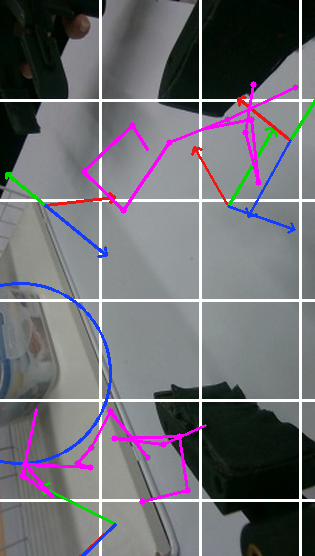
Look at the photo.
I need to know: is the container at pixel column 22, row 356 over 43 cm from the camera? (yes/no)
no
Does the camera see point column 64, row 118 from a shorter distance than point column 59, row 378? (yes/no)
no
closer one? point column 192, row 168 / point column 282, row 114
point column 282, row 114
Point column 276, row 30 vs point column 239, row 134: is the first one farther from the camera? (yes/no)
no
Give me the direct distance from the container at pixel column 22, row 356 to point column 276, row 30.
25.1 cm
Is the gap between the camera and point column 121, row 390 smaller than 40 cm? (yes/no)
yes
